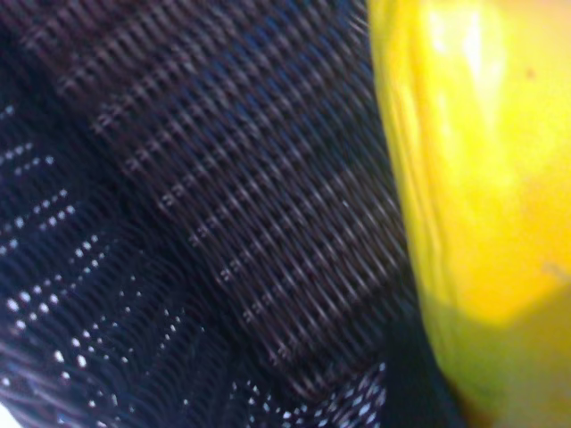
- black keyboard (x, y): not in the image
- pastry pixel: pastry not visible
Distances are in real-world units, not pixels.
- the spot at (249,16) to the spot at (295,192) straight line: 10.2 cm
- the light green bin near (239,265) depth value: can't see any light green bin
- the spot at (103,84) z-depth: 25.0 cm
